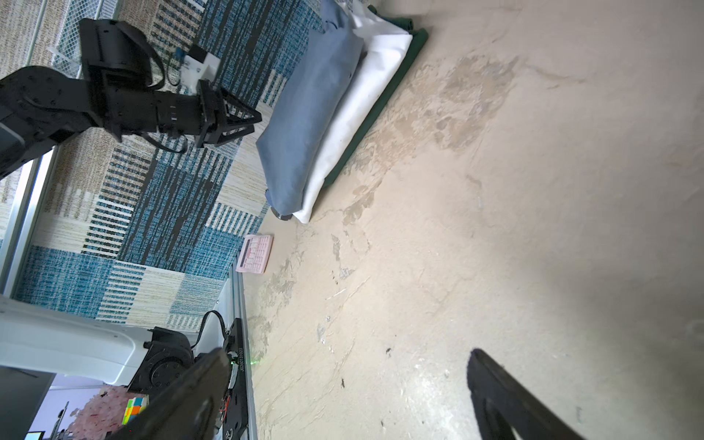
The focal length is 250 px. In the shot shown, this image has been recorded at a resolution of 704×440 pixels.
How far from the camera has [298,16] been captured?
1.723 ft

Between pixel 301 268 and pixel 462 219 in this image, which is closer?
pixel 462 219

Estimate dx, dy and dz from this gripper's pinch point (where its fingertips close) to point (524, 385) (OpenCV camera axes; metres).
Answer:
(0.095, 0.034, 0.038)

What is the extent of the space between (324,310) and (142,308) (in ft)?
2.098

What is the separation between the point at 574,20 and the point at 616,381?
0.670 feet

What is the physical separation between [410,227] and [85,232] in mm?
697

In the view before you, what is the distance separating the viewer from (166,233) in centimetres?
60.0

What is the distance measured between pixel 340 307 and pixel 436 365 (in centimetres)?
12.3

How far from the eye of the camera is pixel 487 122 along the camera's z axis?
0.197 meters

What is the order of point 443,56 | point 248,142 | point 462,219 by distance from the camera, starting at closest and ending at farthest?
1. point 462,219
2. point 443,56
3. point 248,142

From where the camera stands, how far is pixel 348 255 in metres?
0.289

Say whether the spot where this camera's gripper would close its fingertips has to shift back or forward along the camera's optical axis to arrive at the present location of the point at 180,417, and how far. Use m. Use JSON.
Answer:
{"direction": "back", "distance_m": 0.026}

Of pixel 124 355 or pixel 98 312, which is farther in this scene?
pixel 98 312

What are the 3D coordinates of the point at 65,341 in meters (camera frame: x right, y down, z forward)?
(-0.345, 0.142, 0.301)

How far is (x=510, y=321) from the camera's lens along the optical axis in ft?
0.478

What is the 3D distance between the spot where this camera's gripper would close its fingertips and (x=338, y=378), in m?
0.177

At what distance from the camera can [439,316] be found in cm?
18.1

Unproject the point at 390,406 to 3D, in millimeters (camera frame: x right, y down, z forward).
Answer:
(33, 136, 190)

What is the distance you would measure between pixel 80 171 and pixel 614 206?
0.763 m

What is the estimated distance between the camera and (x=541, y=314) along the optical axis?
136 millimetres

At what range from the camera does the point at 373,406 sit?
0.663 feet

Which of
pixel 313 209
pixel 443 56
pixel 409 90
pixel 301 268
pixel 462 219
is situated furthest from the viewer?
pixel 313 209

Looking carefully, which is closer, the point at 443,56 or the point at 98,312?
the point at 443,56

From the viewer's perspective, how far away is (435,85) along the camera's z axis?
0.843 ft

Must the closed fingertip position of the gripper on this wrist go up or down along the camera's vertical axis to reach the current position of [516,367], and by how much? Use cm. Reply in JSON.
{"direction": "down", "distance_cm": 2.8}

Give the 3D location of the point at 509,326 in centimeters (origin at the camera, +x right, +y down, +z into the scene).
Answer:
(9.5, 6.0, 14.5)

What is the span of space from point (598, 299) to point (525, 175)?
0.077 meters
